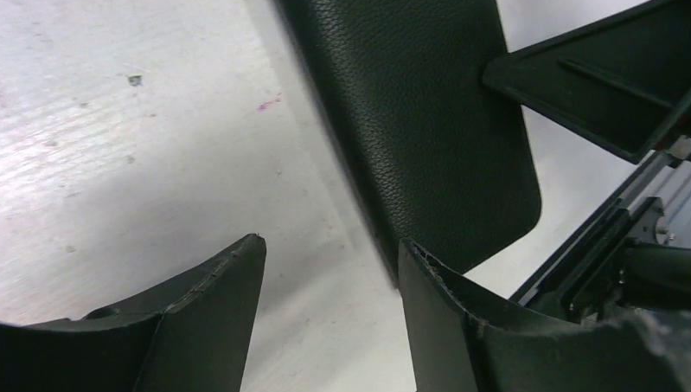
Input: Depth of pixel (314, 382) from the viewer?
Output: It's 19.5 centimetres away.
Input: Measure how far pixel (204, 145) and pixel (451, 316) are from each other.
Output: That's roughly 12.9 centimetres.
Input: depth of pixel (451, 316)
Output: The camera is 7.4 centimetres from pixel (451, 316).
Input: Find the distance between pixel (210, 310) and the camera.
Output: That's 9.1 centimetres.
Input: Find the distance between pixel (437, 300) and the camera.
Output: It's 8.5 centimetres away.
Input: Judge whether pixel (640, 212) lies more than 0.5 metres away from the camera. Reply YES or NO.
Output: NO
